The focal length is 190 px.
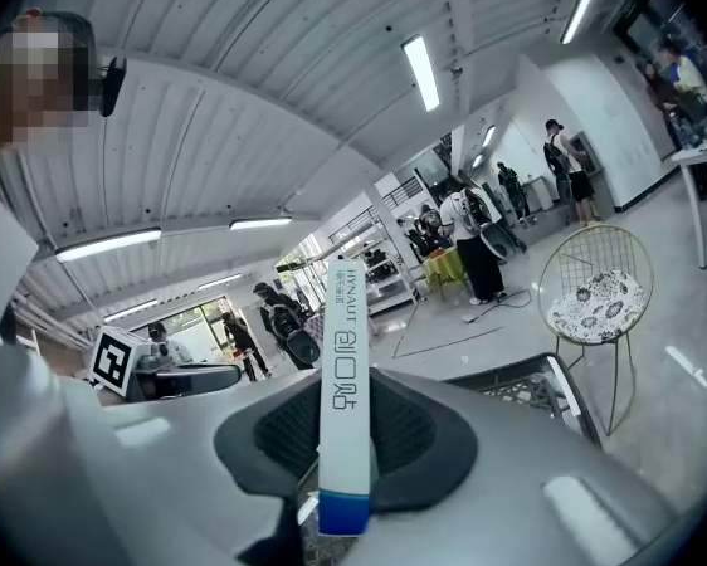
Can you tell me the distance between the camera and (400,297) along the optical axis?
12.370ft

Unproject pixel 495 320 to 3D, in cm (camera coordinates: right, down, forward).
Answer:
(139.6, 37.5, 162.3)

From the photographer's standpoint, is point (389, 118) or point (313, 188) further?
point (313, 188)

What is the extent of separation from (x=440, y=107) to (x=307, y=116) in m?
2.318

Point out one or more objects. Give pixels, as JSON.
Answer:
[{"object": "bandage box", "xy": [346, 394]}]

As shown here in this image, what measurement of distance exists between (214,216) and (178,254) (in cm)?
113.2

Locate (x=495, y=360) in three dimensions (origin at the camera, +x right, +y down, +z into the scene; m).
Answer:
(1.069, 0.592, 1.201)

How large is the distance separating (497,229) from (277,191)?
10.066 feet

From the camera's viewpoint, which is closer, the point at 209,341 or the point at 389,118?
the point at 389,118

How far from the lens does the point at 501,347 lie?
126.6cm

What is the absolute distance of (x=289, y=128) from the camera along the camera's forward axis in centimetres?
169.2

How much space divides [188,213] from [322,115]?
2125 millimetres

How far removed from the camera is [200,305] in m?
4.444

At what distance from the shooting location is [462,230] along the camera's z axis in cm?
182.5

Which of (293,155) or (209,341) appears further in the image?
(209,341)

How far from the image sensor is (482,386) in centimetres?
41.9

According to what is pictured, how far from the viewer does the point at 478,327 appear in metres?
1.690

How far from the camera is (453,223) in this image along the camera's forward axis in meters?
1.874
